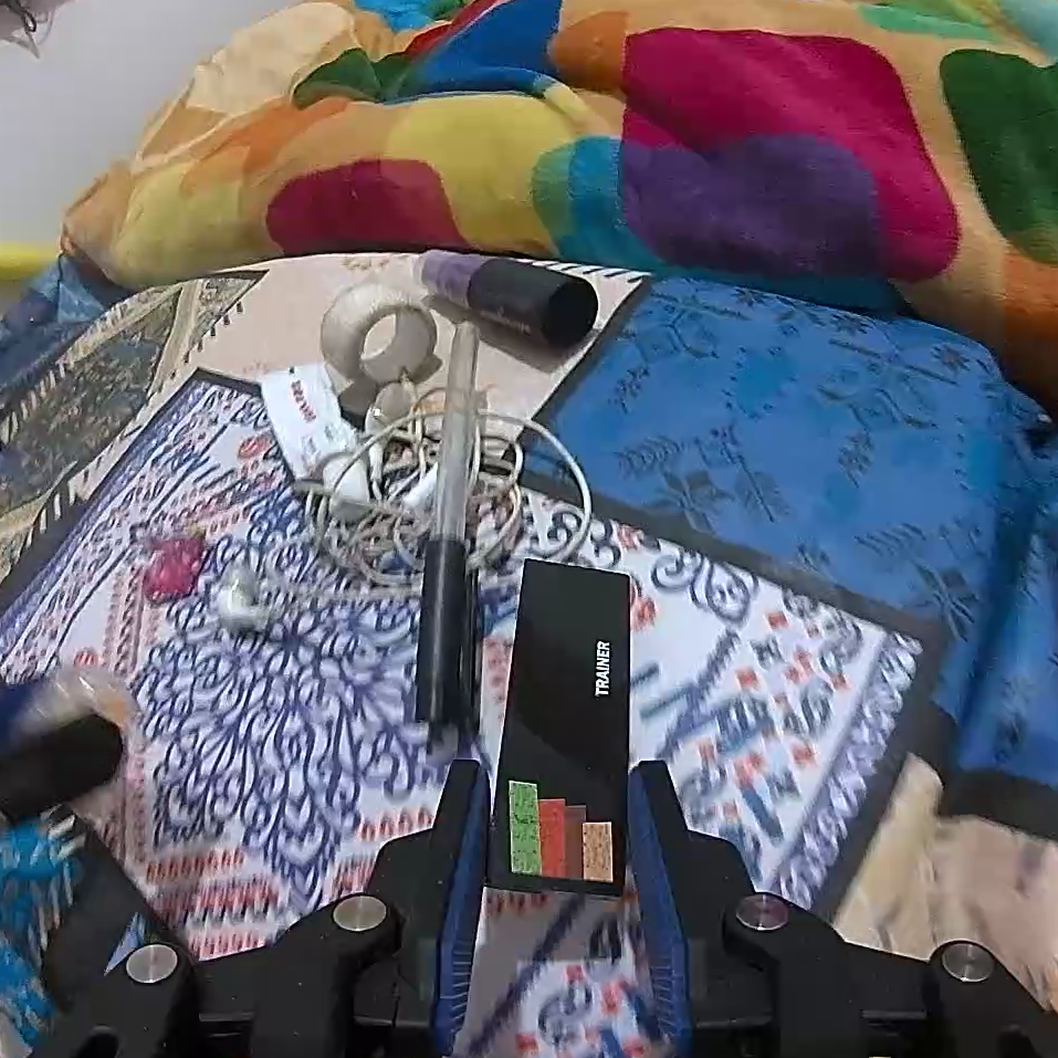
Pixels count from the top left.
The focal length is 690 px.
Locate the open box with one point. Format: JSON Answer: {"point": null}
flat black box visible? Format: JSON Answer: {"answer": true}
